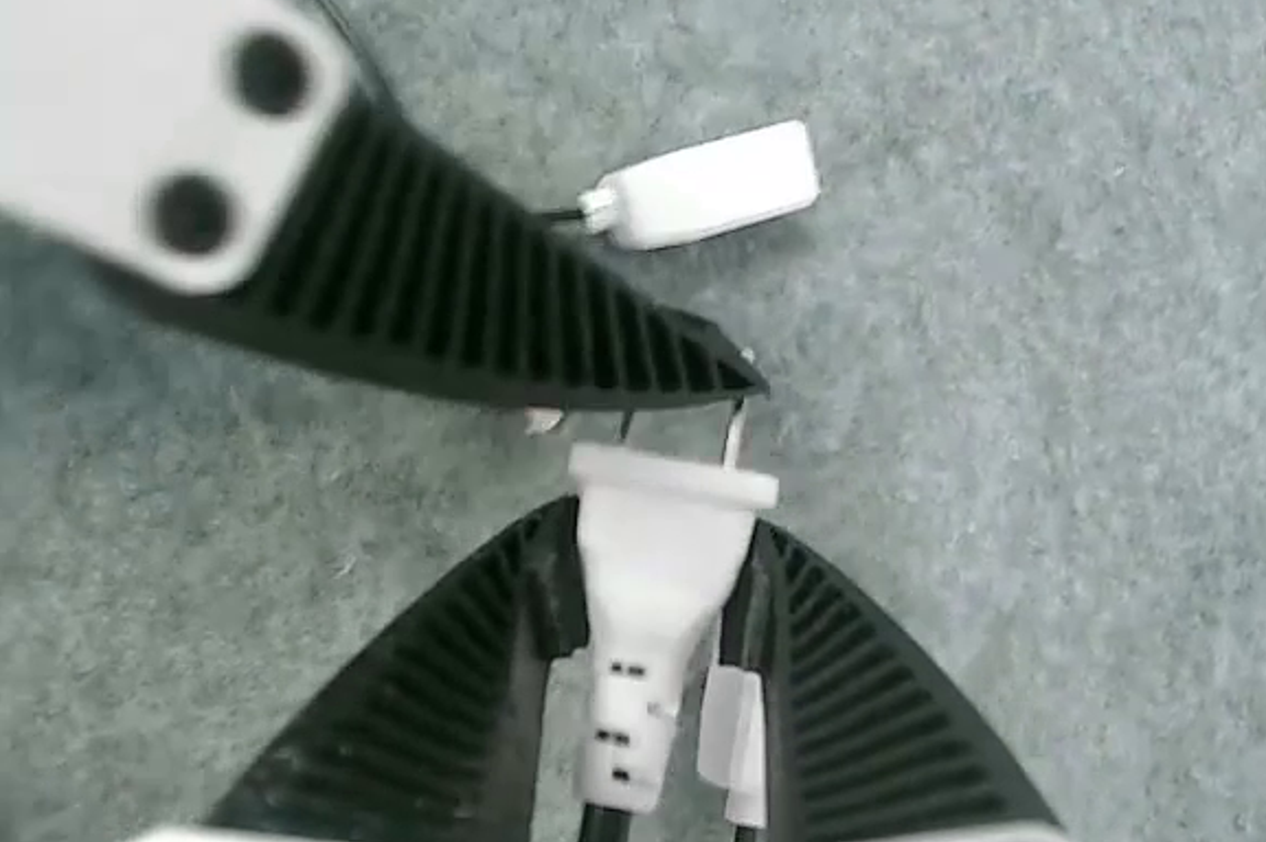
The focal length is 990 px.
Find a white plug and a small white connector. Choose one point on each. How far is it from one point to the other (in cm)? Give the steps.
White plug: at (747, 178), depth ≈ 24.0 cm
Small white connector: at (663, 522), depth ≈ 12.9 cm
Gap in the image plane ≈ 7.0 cm
Depth gap = 24.0 - 12.9 = 11.1 cm
Total distance = √(gap in the image plane² + depth gap²) = √(7.0² + 11.1²) = 13.1 cm
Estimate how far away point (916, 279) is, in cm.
28.5
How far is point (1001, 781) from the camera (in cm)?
8.2
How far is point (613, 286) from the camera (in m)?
0.11
